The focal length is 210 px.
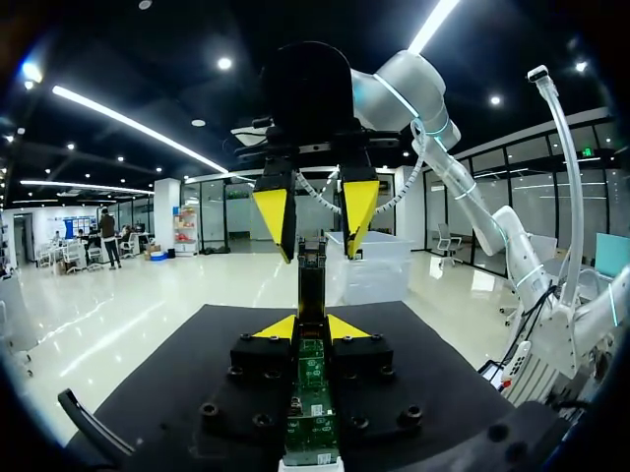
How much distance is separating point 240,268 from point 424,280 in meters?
3.468

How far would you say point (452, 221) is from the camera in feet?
14.387

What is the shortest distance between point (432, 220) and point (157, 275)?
6802mm

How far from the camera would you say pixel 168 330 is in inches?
61.07

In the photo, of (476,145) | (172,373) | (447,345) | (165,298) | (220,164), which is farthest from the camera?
(220,164)

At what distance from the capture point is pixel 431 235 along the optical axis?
516.1 centimetres

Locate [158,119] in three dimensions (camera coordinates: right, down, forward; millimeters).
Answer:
(-2515, -1909, 2148)

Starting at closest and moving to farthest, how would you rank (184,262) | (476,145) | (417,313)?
(417,313) → (476,145) → (184,262)

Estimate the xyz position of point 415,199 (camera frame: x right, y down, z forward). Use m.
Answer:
(2.714, -1.107, 5.177)

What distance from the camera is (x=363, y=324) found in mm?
525

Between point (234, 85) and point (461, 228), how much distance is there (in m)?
5.273

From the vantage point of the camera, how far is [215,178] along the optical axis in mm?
5343

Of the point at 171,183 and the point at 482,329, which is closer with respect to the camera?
the point at 482,329

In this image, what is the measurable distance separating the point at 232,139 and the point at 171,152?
66.81 inches

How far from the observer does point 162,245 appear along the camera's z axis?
477.4 centimetres

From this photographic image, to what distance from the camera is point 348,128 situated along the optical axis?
146mm

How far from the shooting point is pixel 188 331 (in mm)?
440

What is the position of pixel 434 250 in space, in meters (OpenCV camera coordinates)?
(3.255, 0.304, 5.093)

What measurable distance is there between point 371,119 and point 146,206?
737.9 cm

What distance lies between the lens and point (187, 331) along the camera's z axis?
0.440m

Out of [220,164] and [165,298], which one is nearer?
[165,298]

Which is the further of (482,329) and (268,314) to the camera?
(482,329)

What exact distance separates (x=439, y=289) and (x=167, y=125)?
199.04 inches
